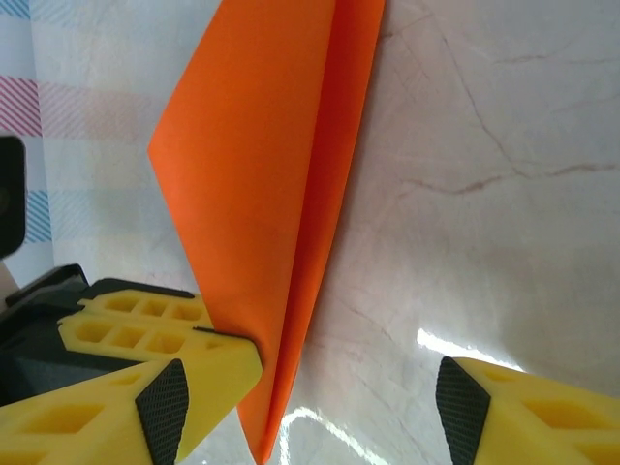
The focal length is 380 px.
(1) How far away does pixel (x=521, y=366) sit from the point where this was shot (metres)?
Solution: 0.097
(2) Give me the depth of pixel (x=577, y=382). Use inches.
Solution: 3.5
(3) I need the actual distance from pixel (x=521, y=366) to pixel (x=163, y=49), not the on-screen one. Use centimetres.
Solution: 24.5
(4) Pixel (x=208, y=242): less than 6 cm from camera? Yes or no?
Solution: no
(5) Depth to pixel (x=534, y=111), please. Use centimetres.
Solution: 8.9
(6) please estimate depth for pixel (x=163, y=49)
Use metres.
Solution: 0.231
